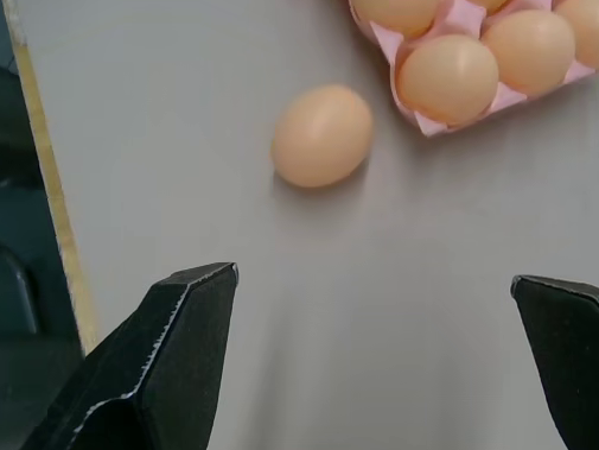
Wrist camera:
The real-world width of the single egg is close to 0.050 m.
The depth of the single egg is 0.191 m.
